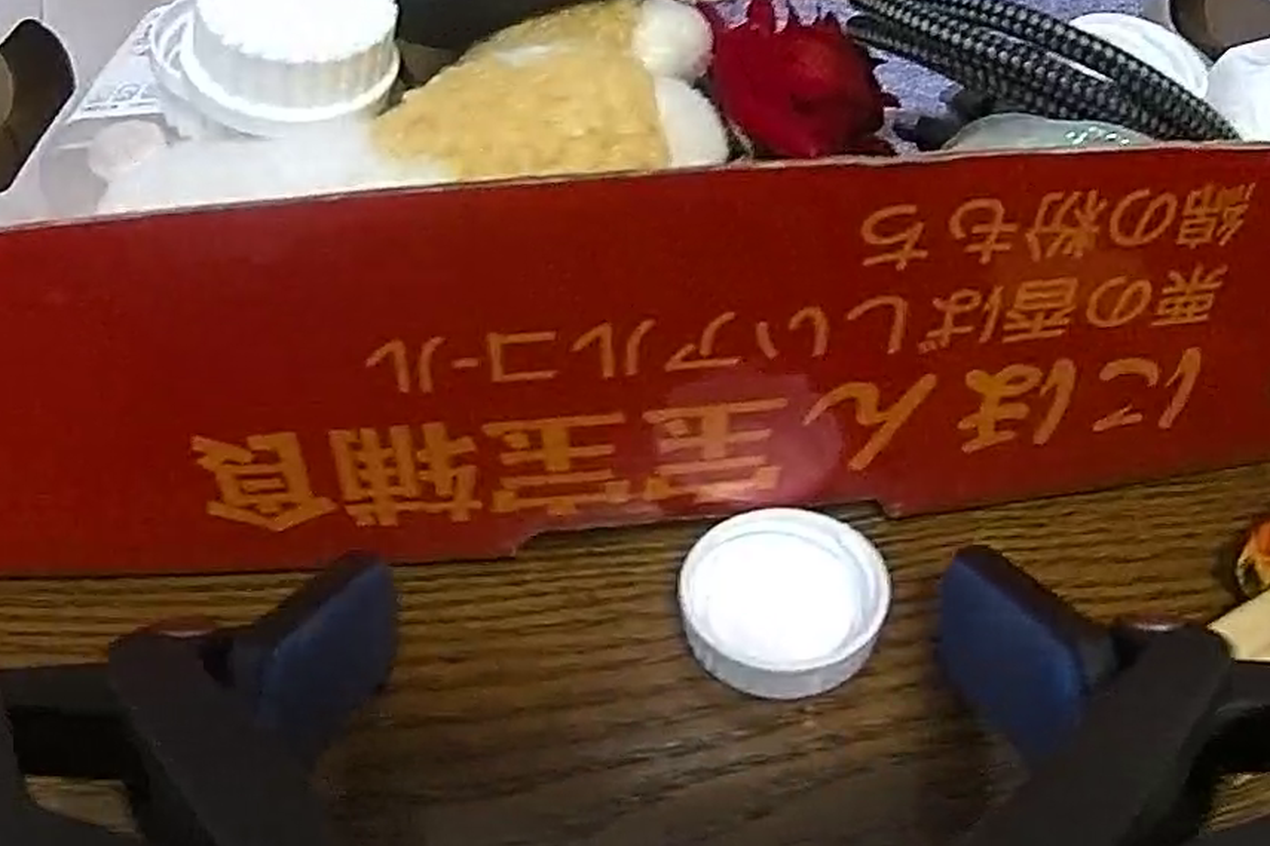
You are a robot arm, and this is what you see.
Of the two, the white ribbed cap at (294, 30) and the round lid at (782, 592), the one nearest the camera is the round lid.
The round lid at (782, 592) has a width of 31 mm.
